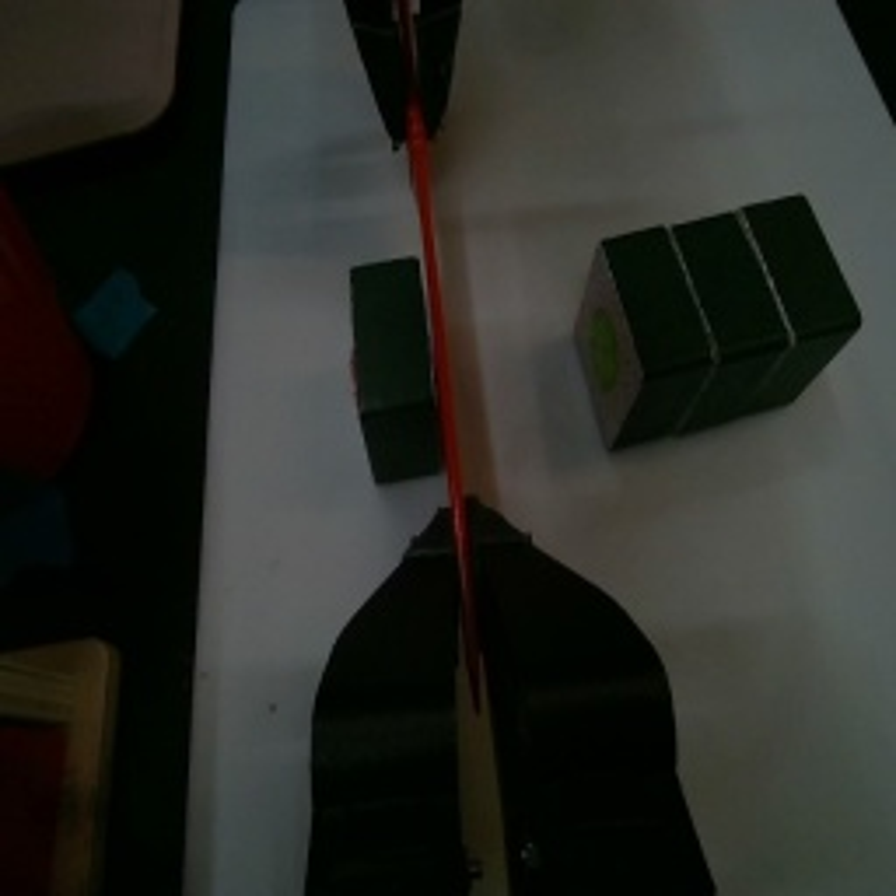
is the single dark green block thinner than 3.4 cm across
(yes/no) Yes
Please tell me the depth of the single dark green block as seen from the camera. Roughly 14.7 cm
